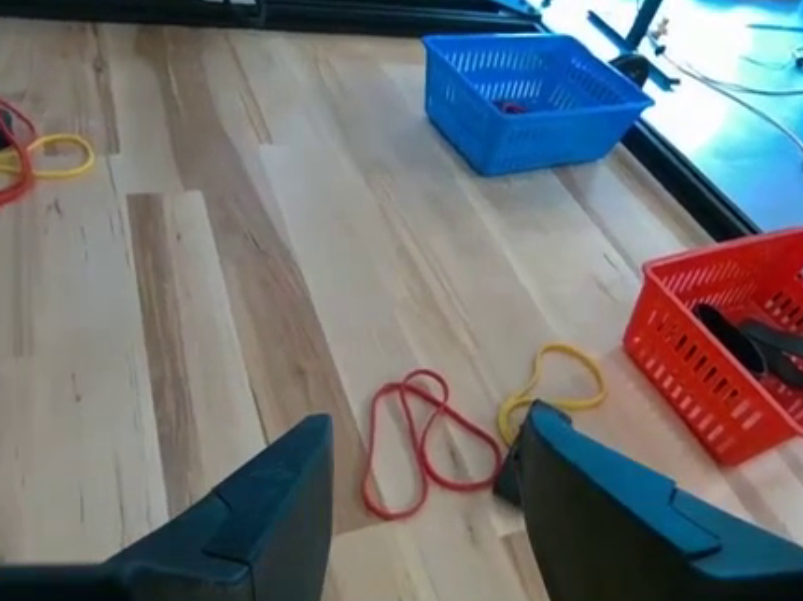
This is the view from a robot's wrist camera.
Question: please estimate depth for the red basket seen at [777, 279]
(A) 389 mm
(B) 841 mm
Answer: (A)

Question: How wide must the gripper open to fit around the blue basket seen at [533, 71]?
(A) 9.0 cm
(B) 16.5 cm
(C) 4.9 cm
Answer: (B)

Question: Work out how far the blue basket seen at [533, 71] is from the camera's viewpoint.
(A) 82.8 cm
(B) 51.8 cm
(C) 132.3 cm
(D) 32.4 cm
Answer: (B)

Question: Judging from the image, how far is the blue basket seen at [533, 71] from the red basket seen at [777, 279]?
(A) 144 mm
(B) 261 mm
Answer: (B)

